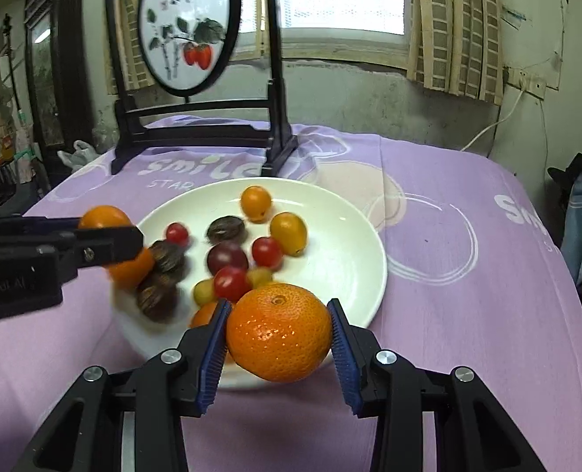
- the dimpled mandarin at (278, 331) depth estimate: 3.7in
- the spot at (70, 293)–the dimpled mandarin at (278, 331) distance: 11.0in
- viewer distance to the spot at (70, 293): 9.0in
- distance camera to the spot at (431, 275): 9.4in
